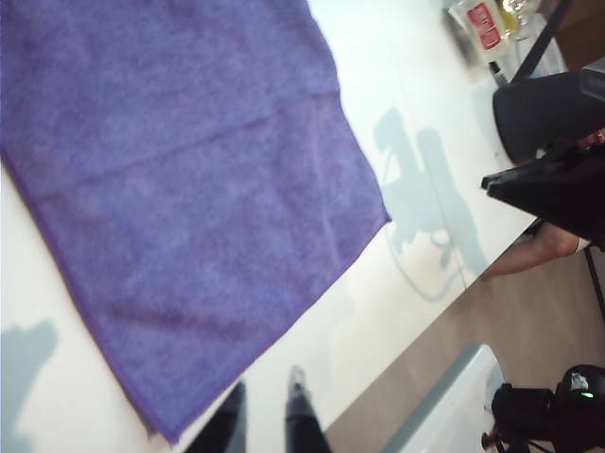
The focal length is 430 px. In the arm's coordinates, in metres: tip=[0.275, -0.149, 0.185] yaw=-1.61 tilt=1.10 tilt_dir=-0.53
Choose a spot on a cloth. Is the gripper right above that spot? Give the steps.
Cloth: pixel (181, 189)
Spot straight below the gripper: (58, 397)
Offset right in the image ≈ 0.038 m
Offset up in the image ≈ 0.121 m
Image right, in the arm's axes = (cos(yaw), sin(yaw)) = (cos(-1.61), sin(-1.61)) = (-0.039, -0.999)
Image up, in the arm's axes = (-sin(yaw), cos(yaw)) = (0.999, -0.039)
Move = offset right × image right + offset up × image up = 0.038 × (-0.039, -0.999) + 0.121 × (0.999, -0.039) = (0.119, -0.043) m
New position = tip + move = (0.275, -0.149) + (0.119, -0.043) = (0.394, -0.192) m
Length of the move = √(0.119² + (-0.043)²) = 0.127 m
Lined up (within 0.02 m)? 0.127 ≥ 0.02, so no
